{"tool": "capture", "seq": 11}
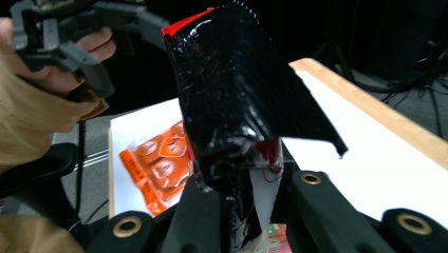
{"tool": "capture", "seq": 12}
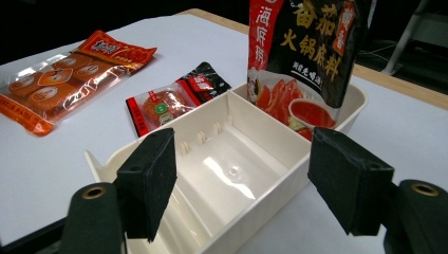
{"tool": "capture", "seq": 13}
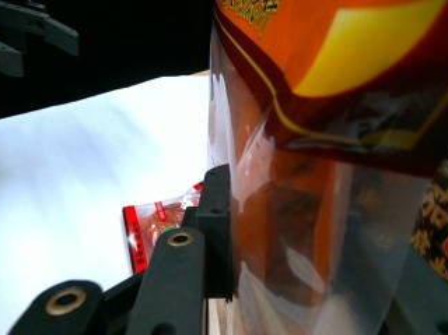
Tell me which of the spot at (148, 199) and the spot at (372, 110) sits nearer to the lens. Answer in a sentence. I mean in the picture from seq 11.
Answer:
Of the spot at (148, 199) and the spot at (372, 110), the camera is closer to the spot at (148, 199).
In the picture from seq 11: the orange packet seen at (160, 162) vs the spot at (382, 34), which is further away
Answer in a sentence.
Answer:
Between the orange packet seen at (160, 162) and the spot at (382, 34), the object deeper in the scene is the spot at (382, 34).
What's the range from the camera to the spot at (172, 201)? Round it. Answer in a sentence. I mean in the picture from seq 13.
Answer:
The spot at (172, 201) has a depth from the camera of 13 inches.
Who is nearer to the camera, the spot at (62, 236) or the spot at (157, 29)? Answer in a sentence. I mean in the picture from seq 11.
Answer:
Out of the spot at (62, 236) and the spot at (157, 29), closest to the camera is the spot at (157, 29).
